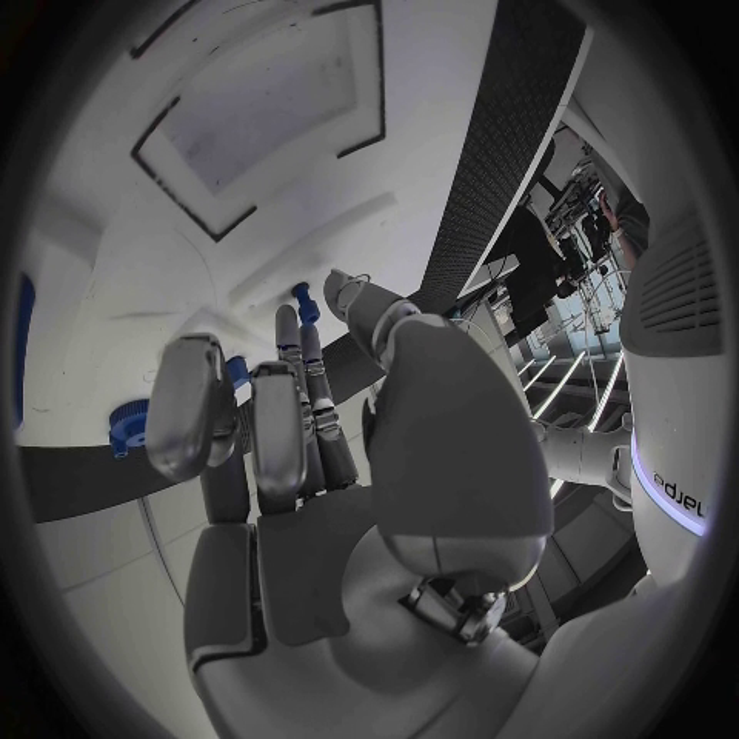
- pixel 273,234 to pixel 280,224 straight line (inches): 0.3
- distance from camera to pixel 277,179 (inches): 2.5
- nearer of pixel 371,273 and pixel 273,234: pixel 273,234
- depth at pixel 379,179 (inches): 3.6
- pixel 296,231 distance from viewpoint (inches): 3.8
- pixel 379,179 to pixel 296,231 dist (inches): 1.9
